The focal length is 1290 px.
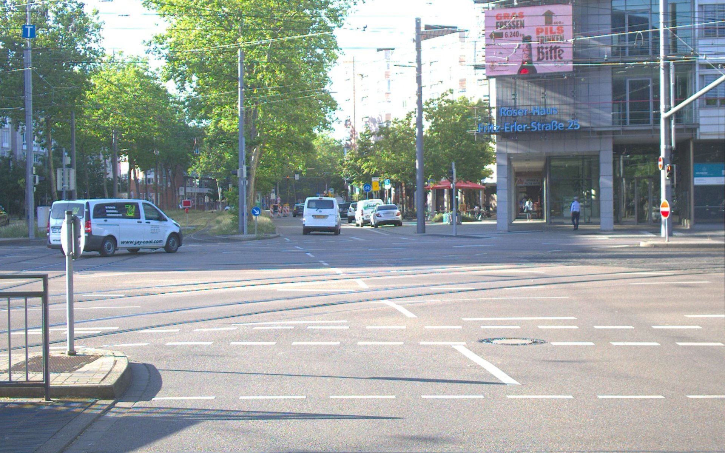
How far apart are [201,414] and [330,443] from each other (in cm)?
156

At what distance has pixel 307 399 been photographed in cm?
1023

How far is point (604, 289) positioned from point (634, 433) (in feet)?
44.9

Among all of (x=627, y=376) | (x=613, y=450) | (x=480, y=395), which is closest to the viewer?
(x=613, y=450)

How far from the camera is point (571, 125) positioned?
61973 mm

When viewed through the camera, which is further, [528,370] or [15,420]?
[528,370]

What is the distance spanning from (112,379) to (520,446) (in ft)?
12.7

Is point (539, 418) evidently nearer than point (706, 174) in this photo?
Yes

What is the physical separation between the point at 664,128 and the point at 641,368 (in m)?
51.6

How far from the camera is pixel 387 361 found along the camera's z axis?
1279 centimetres

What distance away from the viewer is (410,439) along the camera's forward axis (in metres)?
8.52

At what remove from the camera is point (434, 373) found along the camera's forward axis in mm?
11808

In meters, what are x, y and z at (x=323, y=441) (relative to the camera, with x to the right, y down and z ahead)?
(-0.24, 1.43, 8.45)

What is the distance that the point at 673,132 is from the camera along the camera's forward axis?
62106 millimetres

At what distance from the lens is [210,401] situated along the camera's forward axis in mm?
10134

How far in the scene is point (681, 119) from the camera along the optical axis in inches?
2289

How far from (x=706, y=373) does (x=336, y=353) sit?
3772mm

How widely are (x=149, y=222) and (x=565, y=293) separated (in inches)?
924

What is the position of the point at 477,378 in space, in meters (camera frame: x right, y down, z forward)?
(1.04, 1.38, 11.48)

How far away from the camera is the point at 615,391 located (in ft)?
35.3

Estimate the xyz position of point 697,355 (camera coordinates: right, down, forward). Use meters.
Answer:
(3.44, 1.35, 13.21)

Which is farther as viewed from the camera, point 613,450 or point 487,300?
point 487,300

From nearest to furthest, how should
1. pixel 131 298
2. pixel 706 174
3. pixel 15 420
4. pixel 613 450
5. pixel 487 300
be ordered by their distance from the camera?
pixel 613 450
pixel 15 420
pixel 487 300
pixel 131 298
pixel 706 174
